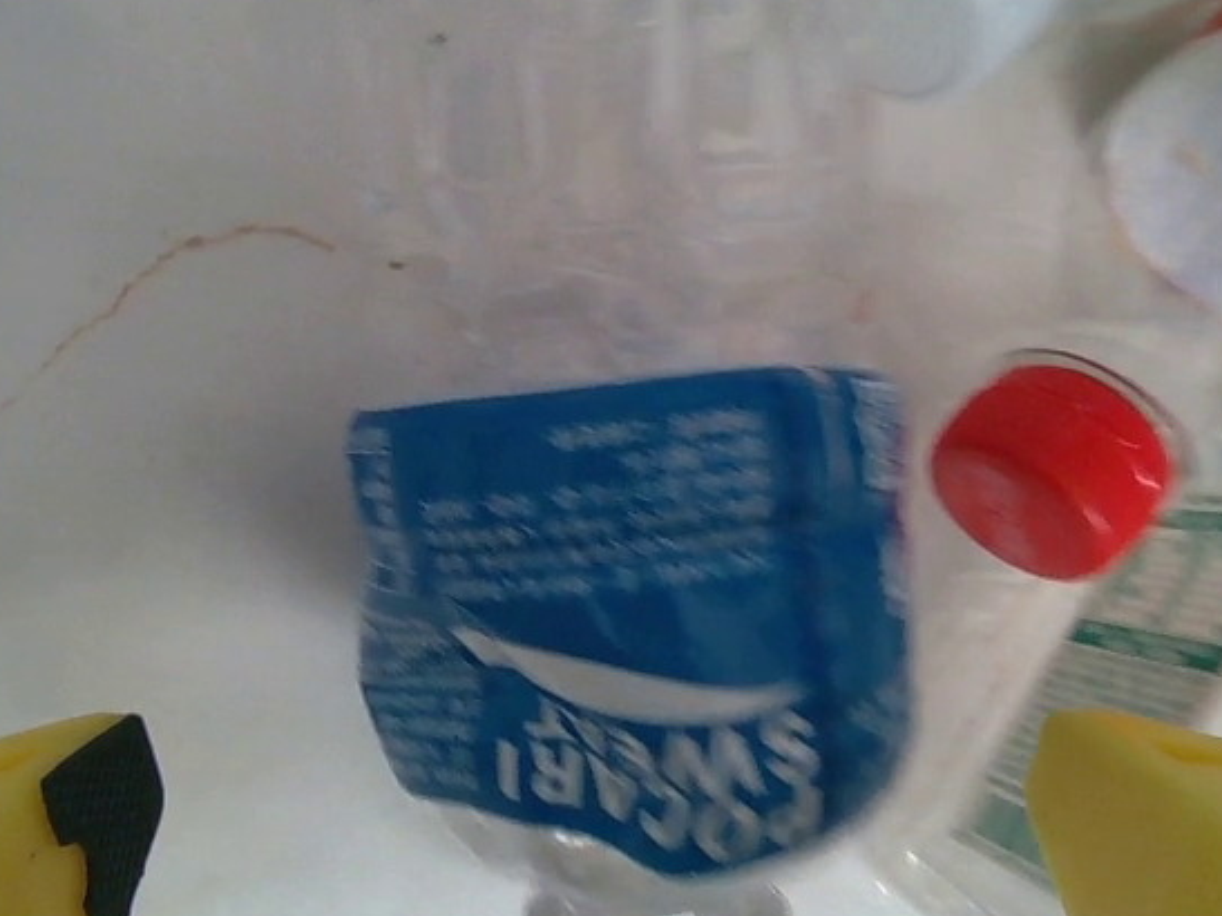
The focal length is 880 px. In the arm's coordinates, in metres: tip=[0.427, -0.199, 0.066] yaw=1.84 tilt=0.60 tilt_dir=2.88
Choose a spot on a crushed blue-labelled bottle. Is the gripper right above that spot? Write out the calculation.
Crushed blue-labelled bottle: at (628, 611)
Spot straight below the gripper: (590, 756)
Gap right in the image ≈ 0.000 m
Gap up in the image ≈ 0.018 m
Image right, in the arm's axes = (cos(yaw), sin(yaw)) = (cos(1.84), sin(1.84)) = (-0.266, 0.964)
Image up, in the arm's axes = (-sin(yaw), cos(yaw)) = (-0.964, -0.266)
Move = gap right × image right + gap up × image up = 0.000 × (-0.266, 0.964) + 0.018 × (-0.964, -0.266) = (-0.017, -0.005) m
New position = tip + move = (0.427, -0.199) + (-0.017, -0.005) = (0.410, -0.204) m
Distance to move = √((-0.017)² + (-0.005)²) = 0.018 m
Lined up (within 0.02 m)? 0.018 < 0.02, so yes
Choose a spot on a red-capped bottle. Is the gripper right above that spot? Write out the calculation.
Red-capped bottle: at (1051, 465)
Spot straight below the gripper: (590, 756)
Gap right in the image ≈ 0.067 m
Gap up in the image ≈ 0.031 m
Image right, in the arm's axes = (cos(yaw), sin(yaw)) = (cos(1.84), sin(1.84)) = (-0.266, 0.964)
Image up, in the arm's axes = (-sin(yaw), cos(yaw)) = (-0.964, -0.266)
Move = gap right × image right + gap up × image up = 0.067 × (-0.266, 0.964) + 0.031 × (-0.964, -0.266) = (-0.048, 0.056) m
New position = tip + move = (0.427, -0.199) + (-0.048, 0.056) = (0.379, -0.143) m
Distance to move = √((-0.048)² + 0.056²) = 0.074 m
Lined up (within 0.02 m)? 0.074 ≥ 0.02, so no
